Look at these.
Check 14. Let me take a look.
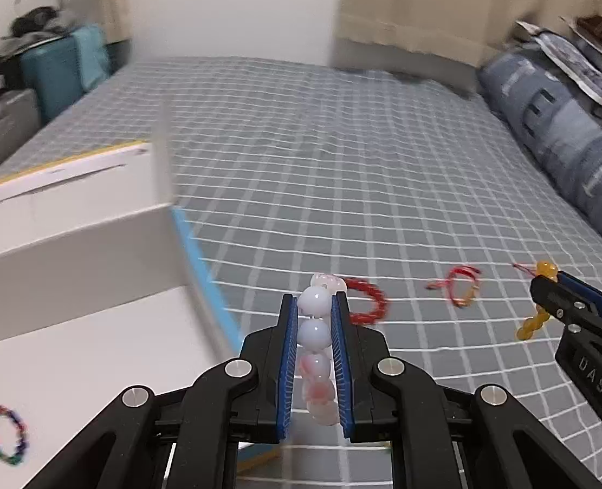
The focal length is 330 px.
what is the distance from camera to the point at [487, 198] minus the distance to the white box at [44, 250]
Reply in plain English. The depth gap between the white box at [44, 250] and the farther point at [487, 198] is 377mm.
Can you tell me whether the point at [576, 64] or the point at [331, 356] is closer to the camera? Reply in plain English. Of the point at [576, 64] and the point at [331, 356], the shallower in depth is the point at [331, 356].
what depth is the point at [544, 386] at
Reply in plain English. As far as I can tell, the point at [544, 386] is 300mm from the camera.
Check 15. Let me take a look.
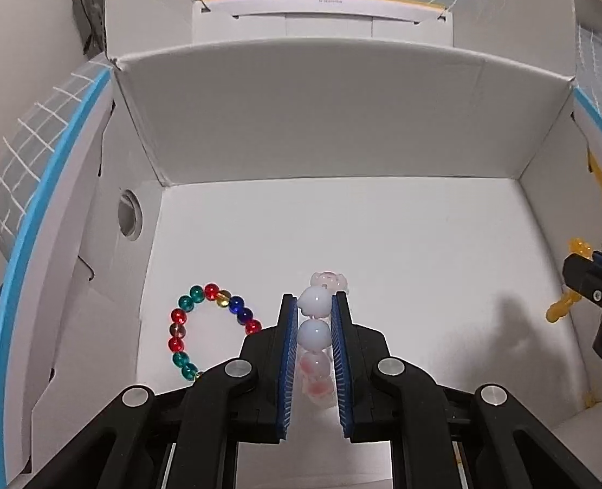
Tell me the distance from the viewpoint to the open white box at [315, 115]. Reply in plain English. From the lens, the open white box at [315, 115] is about 210mm away.
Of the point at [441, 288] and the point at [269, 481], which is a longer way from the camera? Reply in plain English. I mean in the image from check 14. Seen from the camera, of the point at [441, 288] and the point at [269, 481] the further one is the point at [441, 288].
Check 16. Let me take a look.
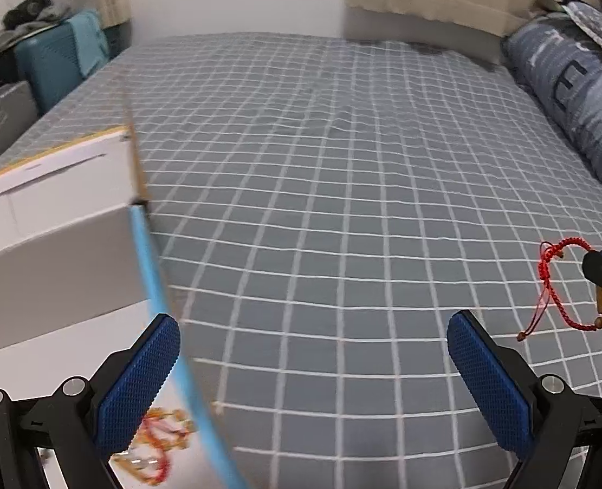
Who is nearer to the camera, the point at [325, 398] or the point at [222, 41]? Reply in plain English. Measured from the camera, the closer of the point at [325, 398] and the point at [222, 41] is the point at [325, 398].
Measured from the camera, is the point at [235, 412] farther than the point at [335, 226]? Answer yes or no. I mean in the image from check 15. No
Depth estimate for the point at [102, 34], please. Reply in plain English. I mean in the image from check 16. The point at [102, 34] has a depth from the camera of 871mm.
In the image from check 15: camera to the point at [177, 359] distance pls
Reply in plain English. Along the camera's viewing axis, the point at [177, 359] is 186mm out.
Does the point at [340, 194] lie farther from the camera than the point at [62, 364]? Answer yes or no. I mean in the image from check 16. Yes
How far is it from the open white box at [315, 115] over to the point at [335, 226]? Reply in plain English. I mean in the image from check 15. The vector from the open white box at [315, 115] to the point at [335, 226] has a length of 81mm.
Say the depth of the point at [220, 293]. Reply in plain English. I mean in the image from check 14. Looking through the camera, the point at [220, 293] is about 386mm away.
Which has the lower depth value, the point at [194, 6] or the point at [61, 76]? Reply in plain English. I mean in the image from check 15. Of the point at [194, 6] and the point at [61, 76], nearest the camera position is the point at [194, 6].
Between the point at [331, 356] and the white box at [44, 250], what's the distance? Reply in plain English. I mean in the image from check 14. The distance of the point at [331, 356] from the white box at [44, 250] is about 296mm.
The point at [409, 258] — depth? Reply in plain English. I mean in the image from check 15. The camera's distance to the point at [409, 258] comes out to 228mm.
